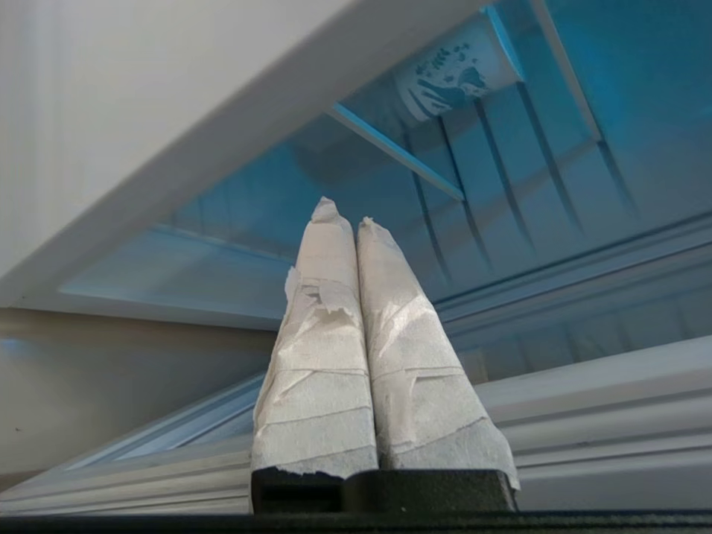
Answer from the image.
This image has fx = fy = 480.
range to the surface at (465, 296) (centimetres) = 45.1
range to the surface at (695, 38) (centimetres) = 35.5
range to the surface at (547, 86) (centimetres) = 40.9
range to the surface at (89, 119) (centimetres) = 20.9
